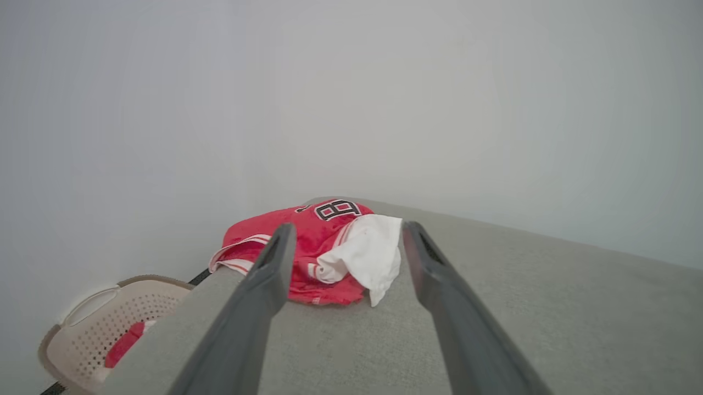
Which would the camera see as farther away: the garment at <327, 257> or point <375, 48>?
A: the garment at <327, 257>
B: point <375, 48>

B

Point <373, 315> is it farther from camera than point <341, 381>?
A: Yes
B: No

A

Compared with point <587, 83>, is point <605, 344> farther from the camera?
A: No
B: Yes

A

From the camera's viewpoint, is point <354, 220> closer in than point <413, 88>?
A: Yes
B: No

A

